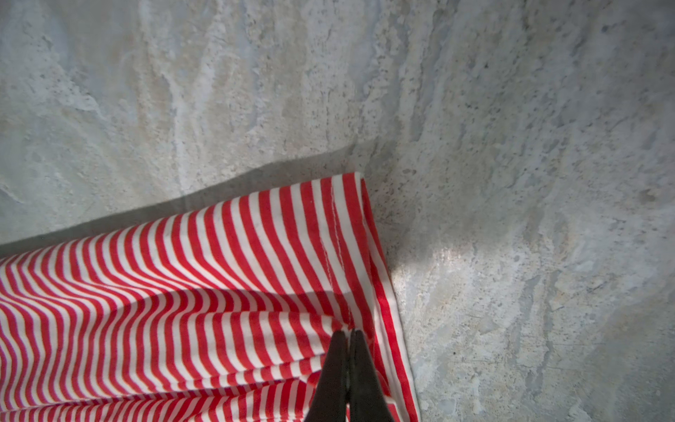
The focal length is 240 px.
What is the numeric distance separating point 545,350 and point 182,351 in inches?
7.58

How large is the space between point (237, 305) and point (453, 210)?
0.119 meters

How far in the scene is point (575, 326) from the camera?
0.115 m

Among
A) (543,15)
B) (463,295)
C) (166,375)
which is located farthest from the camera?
(166,375)

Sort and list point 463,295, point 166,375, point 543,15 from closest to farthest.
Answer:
1. point 543,15
2. point 463,295
3. point 166,375

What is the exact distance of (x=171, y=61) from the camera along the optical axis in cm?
10.2

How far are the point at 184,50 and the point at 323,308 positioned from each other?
0.126 metres

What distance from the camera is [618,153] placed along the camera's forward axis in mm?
93

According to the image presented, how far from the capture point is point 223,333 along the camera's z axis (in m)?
0.127

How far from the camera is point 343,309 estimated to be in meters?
0.118

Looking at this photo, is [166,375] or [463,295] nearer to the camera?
[463,295]

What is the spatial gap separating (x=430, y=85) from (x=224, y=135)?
90mm

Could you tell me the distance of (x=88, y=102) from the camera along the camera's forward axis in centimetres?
11.1

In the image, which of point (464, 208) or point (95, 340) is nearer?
point (464, 208)

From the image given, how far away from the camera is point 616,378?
4.74 inches

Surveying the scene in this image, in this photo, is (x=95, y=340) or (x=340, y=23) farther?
(x=95, y=340)

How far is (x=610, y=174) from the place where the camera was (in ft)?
0.312

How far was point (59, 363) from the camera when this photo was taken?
15.6 cm

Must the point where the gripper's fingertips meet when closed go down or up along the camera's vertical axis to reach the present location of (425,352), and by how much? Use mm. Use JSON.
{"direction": "down", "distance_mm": 22}

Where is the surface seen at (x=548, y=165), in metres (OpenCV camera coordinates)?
(0.085, -0.017, 0.097)

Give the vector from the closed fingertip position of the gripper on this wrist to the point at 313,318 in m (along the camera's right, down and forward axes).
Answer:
(-0.015, 0.002, 0.027)

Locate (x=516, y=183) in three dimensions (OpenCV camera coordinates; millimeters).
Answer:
(74, -10, 100)

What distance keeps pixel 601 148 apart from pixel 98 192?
23.1 cm

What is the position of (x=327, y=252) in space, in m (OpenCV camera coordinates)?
(-0.006, 0.019, 0.110)

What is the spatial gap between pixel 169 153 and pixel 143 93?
26 millimetres

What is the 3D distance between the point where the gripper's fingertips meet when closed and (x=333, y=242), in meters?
0.039

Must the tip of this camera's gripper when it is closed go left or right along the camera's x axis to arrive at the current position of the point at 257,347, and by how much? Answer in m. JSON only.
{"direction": "left", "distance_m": 0.044}
